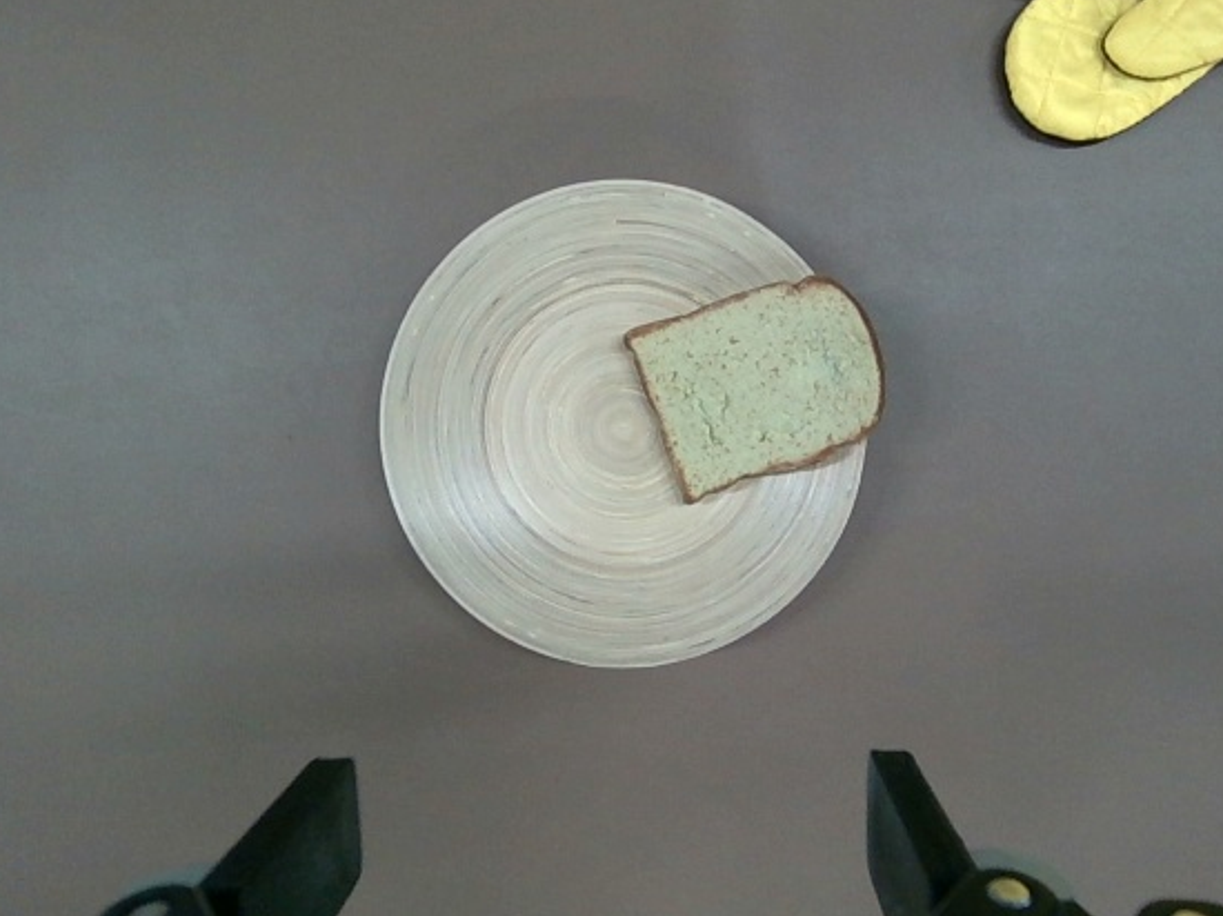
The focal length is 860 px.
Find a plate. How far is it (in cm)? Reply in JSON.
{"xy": [539, 503], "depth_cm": 56.3}
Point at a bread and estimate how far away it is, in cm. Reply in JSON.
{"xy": [761, 381], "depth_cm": 51.9}
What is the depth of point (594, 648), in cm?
54.7
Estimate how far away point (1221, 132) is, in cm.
54.3
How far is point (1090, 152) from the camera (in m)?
0.55
